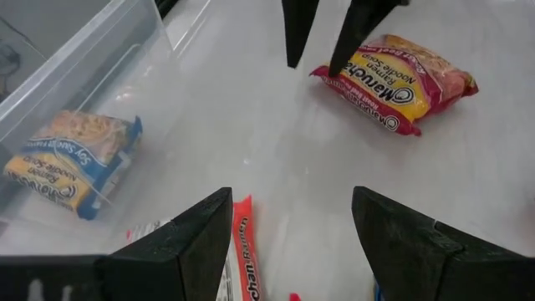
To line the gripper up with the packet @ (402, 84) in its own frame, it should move 119 mm to the right and 29 mm up.
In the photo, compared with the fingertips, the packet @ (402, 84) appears higher.
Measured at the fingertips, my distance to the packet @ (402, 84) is 214 mm.
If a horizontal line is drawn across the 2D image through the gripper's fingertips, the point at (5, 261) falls below it.
